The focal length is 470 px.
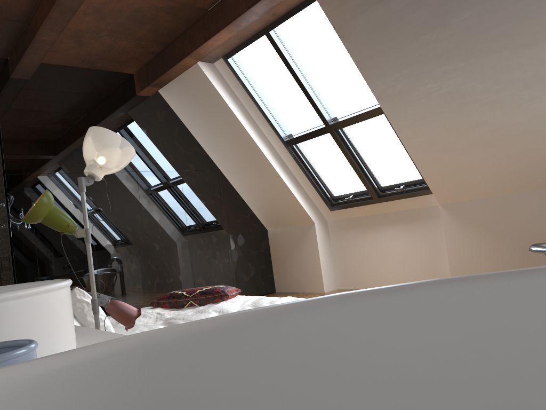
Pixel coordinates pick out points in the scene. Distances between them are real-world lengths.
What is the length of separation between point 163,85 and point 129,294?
277 cm

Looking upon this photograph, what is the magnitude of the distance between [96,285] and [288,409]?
609 cm

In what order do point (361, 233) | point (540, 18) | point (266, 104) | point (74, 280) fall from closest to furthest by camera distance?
point (540, 18), point (74, 280), point (266, 104), point (361, 233)

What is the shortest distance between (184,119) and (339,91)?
2.52 meters

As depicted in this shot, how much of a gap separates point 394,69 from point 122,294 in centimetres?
419

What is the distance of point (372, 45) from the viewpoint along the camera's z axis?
14.5ft

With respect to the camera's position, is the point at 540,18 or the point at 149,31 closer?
the point at 540,18

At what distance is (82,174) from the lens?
5889mm

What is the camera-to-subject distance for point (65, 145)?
19.0ft

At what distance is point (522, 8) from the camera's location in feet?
11.6

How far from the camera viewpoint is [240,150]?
21.6 ft

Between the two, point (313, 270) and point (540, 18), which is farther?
point (313, 270)

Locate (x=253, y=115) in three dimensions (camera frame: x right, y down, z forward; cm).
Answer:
(-26, -119, 629)

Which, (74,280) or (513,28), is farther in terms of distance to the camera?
(74,280)

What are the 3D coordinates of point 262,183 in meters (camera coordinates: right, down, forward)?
(-0.16, -0.31, 6.86)

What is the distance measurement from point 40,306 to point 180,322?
2675 mm

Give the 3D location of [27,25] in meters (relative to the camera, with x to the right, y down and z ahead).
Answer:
(-2.48, -1.81, 4.79)

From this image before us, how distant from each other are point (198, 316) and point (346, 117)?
10.2 ft

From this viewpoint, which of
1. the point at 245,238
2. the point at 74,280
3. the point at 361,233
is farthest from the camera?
the point at 245,238

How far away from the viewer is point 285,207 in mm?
6942

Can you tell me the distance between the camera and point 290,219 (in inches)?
278

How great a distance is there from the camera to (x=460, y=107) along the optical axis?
171 inches

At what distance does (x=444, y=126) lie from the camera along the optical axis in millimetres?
4575
